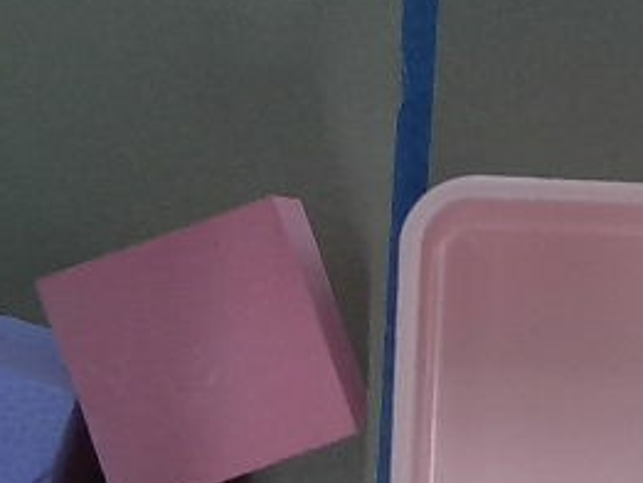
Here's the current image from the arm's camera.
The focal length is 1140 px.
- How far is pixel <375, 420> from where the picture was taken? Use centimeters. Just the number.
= 33.5
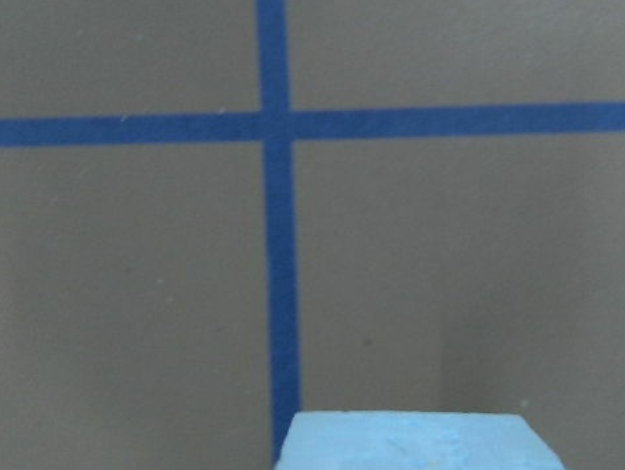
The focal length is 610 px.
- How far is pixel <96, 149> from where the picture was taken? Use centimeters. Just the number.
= 21.8
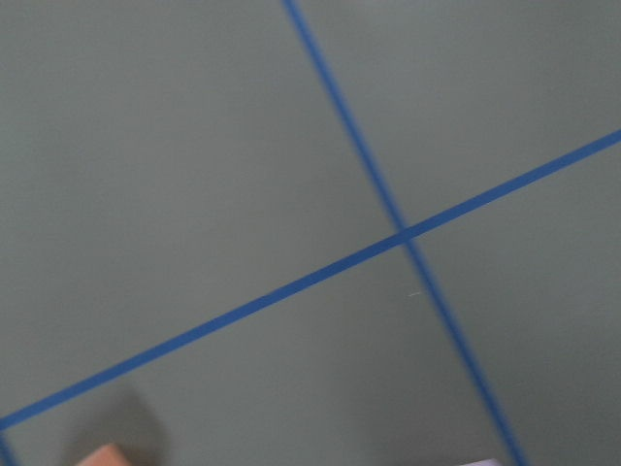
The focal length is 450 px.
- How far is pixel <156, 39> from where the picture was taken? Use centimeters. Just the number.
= 39.0
